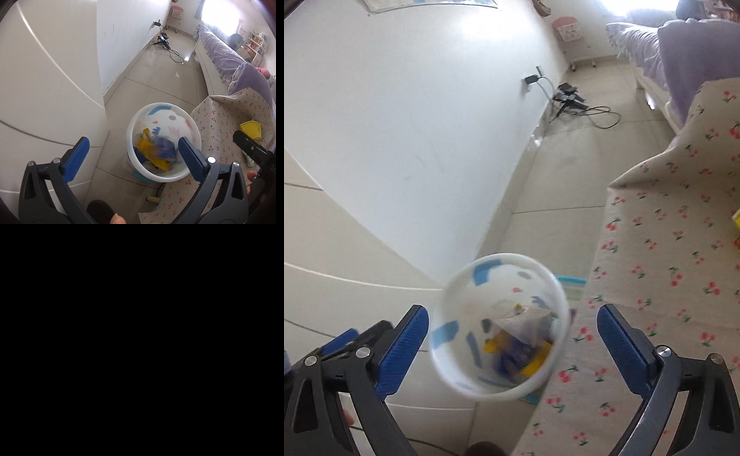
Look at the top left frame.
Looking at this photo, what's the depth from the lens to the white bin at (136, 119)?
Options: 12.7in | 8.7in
8.7in
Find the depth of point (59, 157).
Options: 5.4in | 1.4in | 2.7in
5.4in
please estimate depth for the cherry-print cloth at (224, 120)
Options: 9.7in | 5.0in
9.7in
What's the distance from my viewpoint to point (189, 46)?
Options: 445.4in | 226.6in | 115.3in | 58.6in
58.6in
